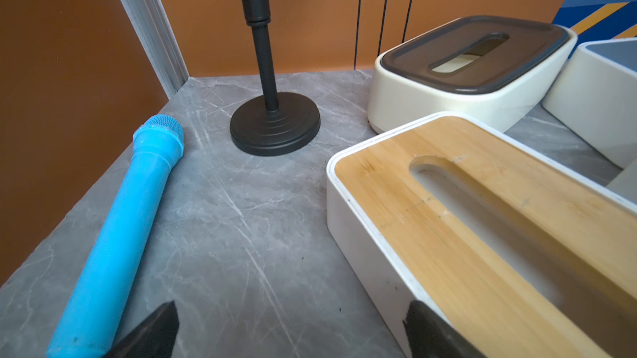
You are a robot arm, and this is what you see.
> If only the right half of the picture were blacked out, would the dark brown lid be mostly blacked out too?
Yes
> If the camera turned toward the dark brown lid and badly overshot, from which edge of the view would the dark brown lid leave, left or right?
Left
